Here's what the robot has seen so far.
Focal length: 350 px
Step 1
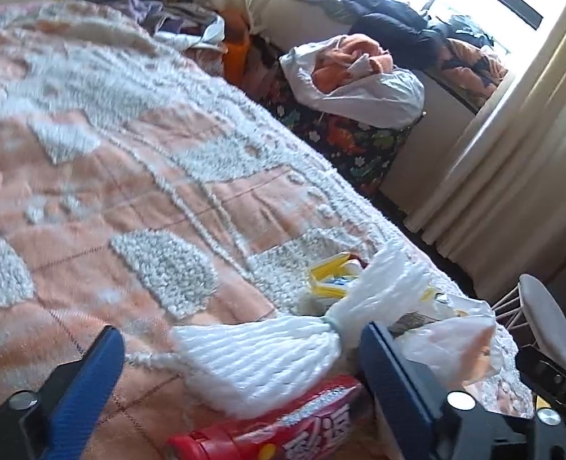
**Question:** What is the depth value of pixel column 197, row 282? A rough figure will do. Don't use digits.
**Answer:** one hundred seventy-six millimetres

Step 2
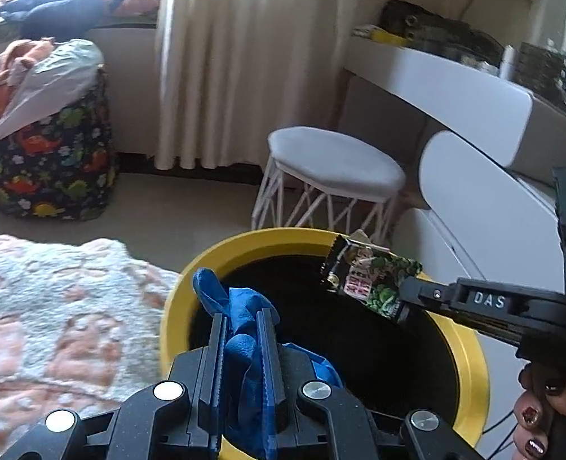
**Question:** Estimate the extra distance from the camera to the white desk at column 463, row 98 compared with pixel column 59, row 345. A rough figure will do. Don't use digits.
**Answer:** three hundred ninety-eight millimetres

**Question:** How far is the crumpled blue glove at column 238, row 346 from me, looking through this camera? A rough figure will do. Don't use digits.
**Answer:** one hundred millimetres

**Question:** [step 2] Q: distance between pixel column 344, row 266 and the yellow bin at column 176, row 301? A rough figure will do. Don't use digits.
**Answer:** one hundred twenty-nine millimetres

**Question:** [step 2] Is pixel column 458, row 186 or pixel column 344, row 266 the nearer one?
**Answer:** pixel column 344, row 266

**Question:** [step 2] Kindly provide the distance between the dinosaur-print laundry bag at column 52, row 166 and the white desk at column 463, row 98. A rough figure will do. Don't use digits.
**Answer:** one thousand one hundred twelve millimetres

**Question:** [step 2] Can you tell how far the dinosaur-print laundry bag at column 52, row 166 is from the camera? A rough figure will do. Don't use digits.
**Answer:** eight hundred eighty-five millimetres

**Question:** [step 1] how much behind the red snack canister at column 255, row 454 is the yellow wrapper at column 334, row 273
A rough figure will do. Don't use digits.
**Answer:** one hundred thirty-three millimetres

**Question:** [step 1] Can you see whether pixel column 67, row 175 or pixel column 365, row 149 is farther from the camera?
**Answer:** pixel column 365, row 149

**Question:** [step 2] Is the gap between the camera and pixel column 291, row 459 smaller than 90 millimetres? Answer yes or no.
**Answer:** yes

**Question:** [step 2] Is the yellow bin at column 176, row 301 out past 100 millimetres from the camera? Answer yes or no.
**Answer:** yes

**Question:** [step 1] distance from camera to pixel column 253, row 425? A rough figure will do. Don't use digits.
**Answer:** one hundred four millimetres

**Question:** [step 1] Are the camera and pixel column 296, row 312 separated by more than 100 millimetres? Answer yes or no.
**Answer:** yes

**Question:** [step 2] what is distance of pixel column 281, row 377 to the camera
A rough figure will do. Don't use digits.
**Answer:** eighty millimetres

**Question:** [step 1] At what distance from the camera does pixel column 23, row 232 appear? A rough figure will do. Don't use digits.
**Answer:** one hundred thirty-eight millimetres

